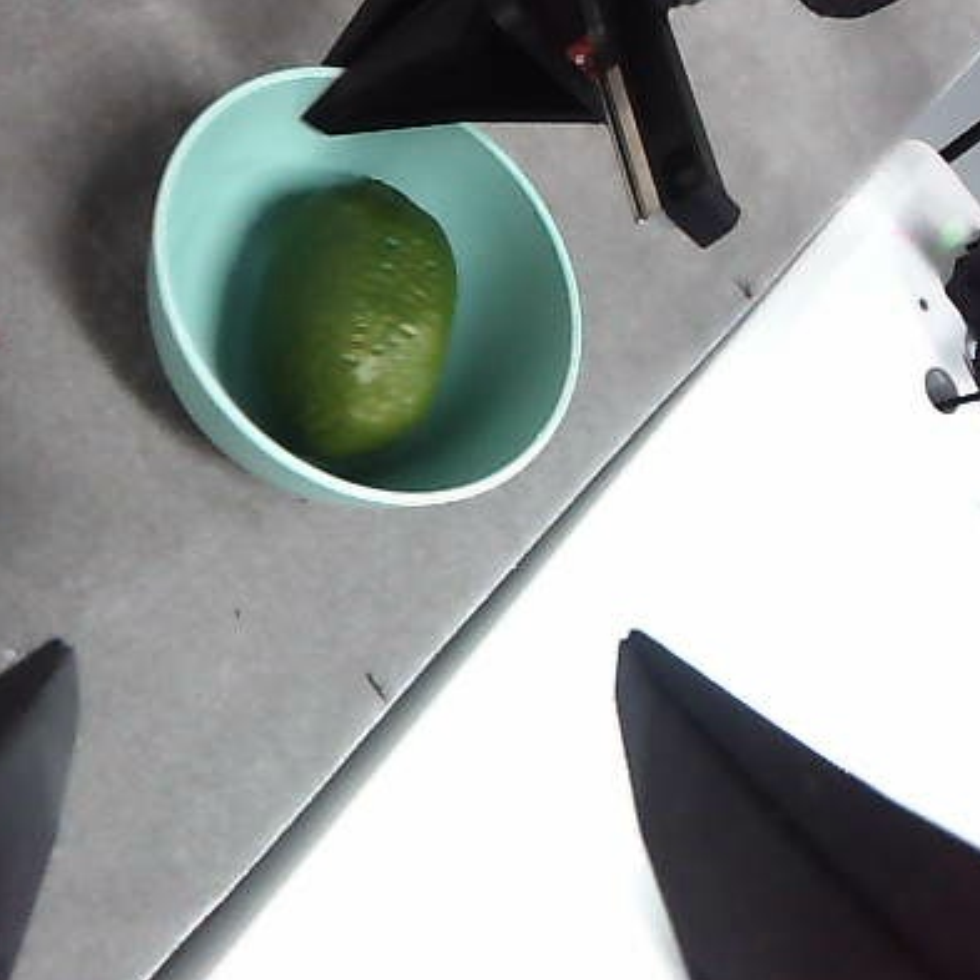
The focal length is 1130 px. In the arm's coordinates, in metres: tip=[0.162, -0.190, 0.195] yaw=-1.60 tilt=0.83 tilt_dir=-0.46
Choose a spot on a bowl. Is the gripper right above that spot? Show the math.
Bowl: pixel (245, 155)
Where the gripper would land: (51, 766)
Gap right in the picture ≈ 0.029 m
Gap up in the picture ≈ 0.155 m
Picture right, in the arm's axes = (cos(yaw), sin(yaw)) = (cos(-1.60), sin(-1.60)) = (-0.029, -1.000)
Picture up, in the arm's axes = (-sin(yaw), cos(yaw)) = (1.000, -0.029)
Move = gap right · picture right + gap up · picture up = 0.029 · (-0.029, -1.000) + 0.155 · (1.000, -0.029) = (0.154, -0.033) m
New position = tip + move = (0.162, -0.190) + (0.154, -0.033) = (0.316, -0.223) m
Distance to move = √(0.154² + (-0.033)²) = 0.157 m
Lined up (within 0.02 m)? 0.157 ≥ 0.02, so no
